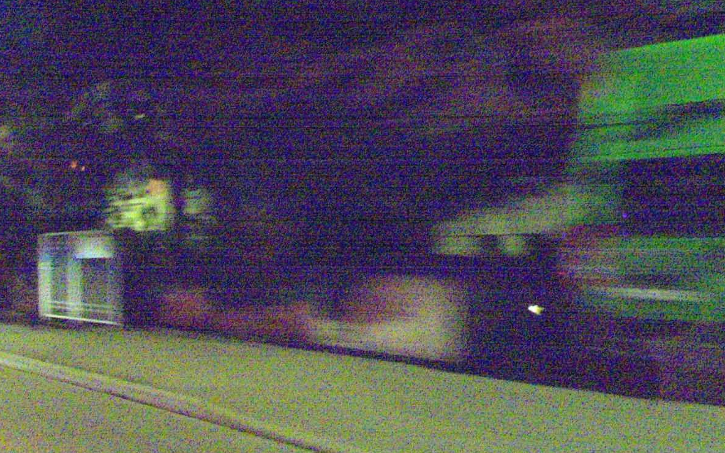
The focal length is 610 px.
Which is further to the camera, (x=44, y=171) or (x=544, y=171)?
(x=44, y=171)

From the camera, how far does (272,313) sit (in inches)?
334

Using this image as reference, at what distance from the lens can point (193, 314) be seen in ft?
31.1

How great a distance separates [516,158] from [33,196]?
906 cm

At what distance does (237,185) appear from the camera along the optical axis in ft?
32.6

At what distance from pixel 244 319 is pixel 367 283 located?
89.0 inches

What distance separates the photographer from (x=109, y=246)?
9.43 metres

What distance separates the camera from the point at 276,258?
8580 millimetres

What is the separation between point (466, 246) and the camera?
52.1 ft

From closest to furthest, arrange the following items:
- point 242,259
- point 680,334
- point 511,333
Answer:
point 680,334
point 511,333
point 242,259

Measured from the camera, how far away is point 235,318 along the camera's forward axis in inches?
351

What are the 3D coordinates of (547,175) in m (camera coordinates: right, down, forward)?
(2.49, -0.68, 8.75)

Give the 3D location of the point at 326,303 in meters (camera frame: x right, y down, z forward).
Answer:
(-0.46, 0.94, 7.69)

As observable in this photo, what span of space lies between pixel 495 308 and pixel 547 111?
2.57 m

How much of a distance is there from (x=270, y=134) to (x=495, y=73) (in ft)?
16.0

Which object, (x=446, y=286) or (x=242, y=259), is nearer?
(x=446, y=286)

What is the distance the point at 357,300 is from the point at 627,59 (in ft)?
12.6

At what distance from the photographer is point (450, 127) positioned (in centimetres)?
621

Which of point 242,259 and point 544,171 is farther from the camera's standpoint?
point 242,259

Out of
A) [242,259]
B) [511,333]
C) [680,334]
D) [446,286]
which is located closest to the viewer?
[680,334]

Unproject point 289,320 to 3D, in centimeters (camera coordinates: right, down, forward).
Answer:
(-100, 124, 826)

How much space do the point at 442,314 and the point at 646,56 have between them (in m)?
3.16

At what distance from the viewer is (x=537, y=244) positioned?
1240cm
